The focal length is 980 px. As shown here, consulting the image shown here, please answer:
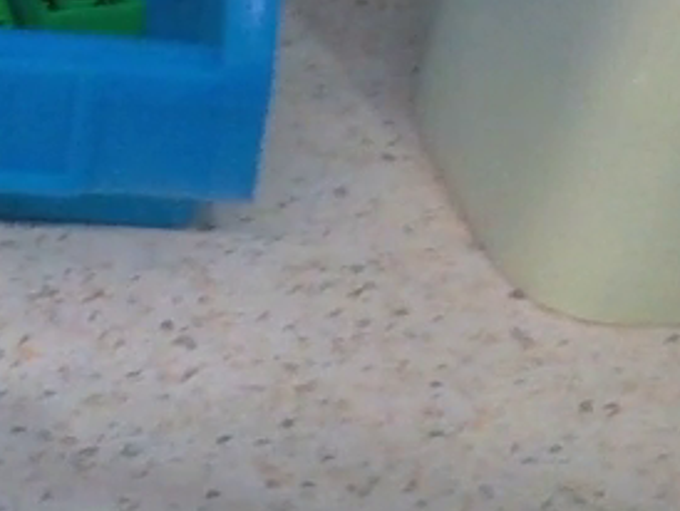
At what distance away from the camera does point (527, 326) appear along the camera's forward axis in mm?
253

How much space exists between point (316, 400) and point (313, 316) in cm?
2.9

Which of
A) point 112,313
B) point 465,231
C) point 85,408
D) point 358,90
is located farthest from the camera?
point 358,90

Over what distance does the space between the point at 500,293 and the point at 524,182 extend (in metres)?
0.030

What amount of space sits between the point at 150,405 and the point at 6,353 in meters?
0.035

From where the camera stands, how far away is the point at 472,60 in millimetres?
278

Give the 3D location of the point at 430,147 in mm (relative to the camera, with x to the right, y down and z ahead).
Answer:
(27, -32, 307)

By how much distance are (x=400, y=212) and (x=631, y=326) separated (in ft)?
0.226

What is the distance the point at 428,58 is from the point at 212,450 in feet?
0.526

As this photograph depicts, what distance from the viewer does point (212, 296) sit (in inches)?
9.39

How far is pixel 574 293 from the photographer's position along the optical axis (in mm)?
255

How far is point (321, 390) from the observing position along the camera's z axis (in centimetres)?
22.0

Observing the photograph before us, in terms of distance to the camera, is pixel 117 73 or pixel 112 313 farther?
pixel 112 313

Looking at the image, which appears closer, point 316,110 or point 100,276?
point 100,276

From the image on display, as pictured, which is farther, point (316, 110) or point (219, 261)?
point (316, 110)

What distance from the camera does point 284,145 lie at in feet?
0.982

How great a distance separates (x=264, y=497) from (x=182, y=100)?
86 mm

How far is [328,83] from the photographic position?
0.336 m

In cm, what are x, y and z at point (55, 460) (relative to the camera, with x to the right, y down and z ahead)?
(-5.7, 4.1, 18.9)

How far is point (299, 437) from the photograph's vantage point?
20.8 centimetres

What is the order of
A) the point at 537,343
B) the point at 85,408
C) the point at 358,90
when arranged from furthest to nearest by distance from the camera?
the point at 358,90 → the point at 537,343 → the point at 85,408

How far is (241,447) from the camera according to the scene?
0.662 feet

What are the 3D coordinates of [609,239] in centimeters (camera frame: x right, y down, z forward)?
(6.3, -0.3, 24.4)
